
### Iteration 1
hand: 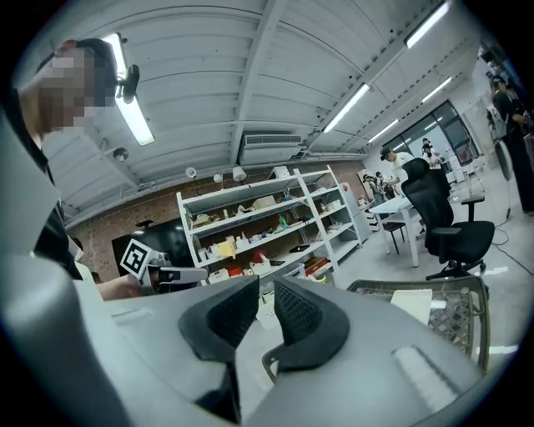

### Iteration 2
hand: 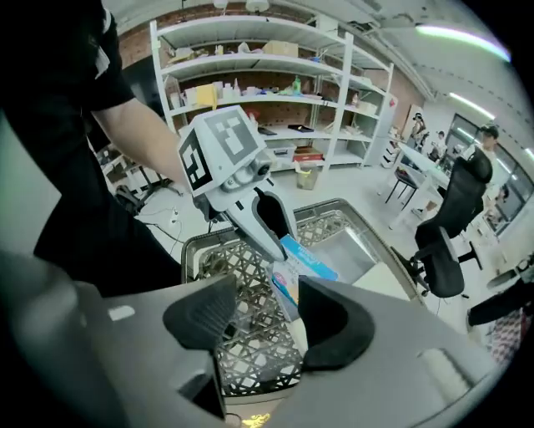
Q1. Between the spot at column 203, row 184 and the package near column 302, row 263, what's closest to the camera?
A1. the spot at column 203, row 184

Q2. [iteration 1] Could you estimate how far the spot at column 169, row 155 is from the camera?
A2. 1.79 metres

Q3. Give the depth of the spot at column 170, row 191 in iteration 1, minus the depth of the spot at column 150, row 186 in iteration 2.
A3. 0.46 metres

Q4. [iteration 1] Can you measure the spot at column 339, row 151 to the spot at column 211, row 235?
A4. 4.86 metres

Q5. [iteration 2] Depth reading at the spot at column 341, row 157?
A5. 1.97 metres

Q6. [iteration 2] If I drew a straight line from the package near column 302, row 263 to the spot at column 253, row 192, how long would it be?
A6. 0.11 metres

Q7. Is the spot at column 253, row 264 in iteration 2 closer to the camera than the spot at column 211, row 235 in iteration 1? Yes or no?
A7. yes

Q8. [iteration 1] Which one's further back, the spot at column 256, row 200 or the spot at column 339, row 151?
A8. the spot at column 339, row 151

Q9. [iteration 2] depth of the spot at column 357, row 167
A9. 2.10 metres

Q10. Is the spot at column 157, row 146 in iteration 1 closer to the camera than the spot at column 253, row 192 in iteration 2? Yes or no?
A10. no

